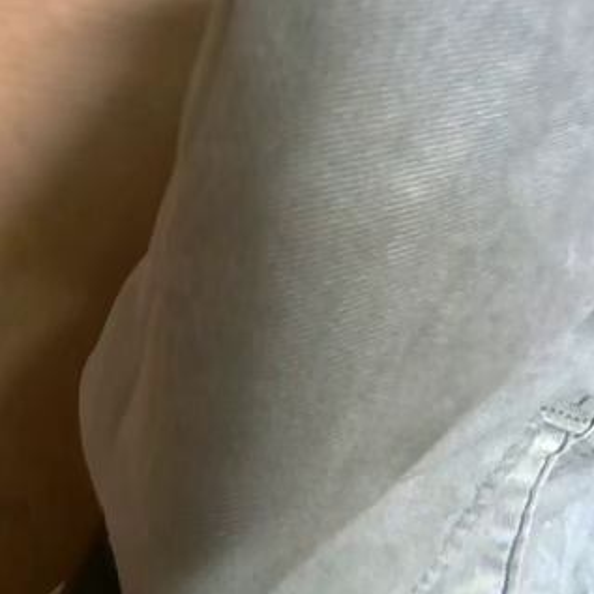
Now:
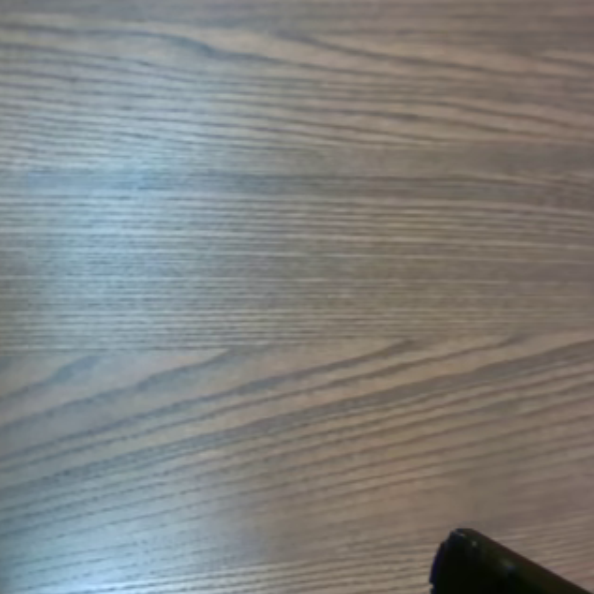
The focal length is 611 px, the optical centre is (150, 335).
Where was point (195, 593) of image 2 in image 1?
out of view
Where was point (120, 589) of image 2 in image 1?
out of view
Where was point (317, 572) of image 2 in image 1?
out of view
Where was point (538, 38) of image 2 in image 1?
out of view
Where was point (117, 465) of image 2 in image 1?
out of view
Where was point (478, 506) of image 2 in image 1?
out of view
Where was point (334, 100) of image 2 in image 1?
out of view
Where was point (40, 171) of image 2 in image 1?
out of view
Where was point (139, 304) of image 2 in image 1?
out of view
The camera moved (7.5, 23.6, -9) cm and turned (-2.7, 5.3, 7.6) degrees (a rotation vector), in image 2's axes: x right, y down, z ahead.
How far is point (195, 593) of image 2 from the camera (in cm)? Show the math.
In image 1: out of view, so can't triangulate
Depth ≈ 32.8 cm
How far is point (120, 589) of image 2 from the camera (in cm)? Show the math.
In image 1: out of view, so can't triangulate
Depth ≈ 31.9 cm
